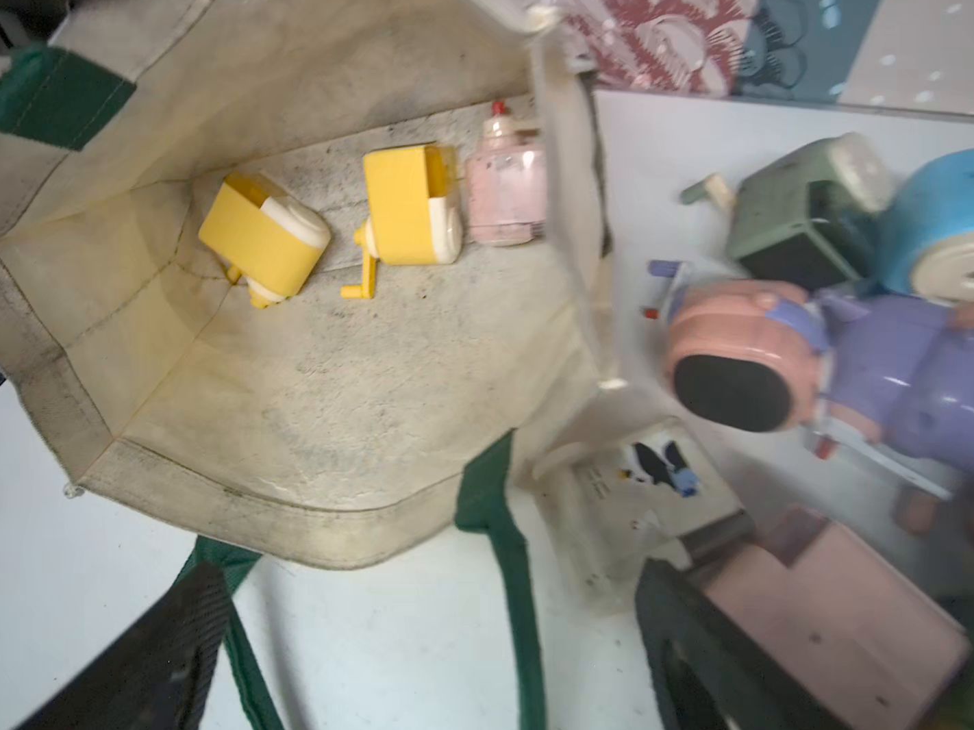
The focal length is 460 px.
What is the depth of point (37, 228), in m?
0.227
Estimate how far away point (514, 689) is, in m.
0.230
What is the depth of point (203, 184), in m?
0.371
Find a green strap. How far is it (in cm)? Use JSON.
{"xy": [255, 707], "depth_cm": 23.1}
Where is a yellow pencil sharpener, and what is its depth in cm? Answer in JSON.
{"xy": [411, 231], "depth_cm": 34.6}
